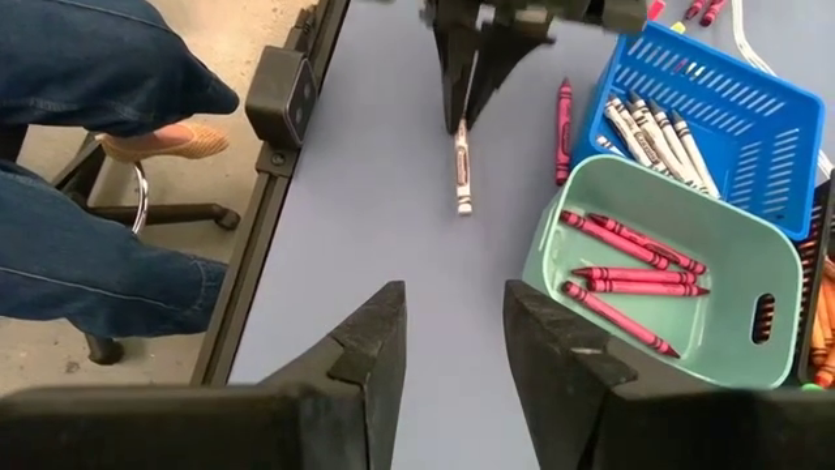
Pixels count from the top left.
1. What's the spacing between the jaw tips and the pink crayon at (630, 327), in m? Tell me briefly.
roughly 0.221 metres
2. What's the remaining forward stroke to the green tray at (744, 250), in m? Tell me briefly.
Approximately 0.161 metres.
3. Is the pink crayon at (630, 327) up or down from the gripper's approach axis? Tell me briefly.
It's down.
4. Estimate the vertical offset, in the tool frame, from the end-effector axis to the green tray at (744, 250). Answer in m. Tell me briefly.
It's 0.051 metres down in the gripper's frame.
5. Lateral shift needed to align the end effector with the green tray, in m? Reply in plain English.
0.203 metres to the right to line up with the green tray.
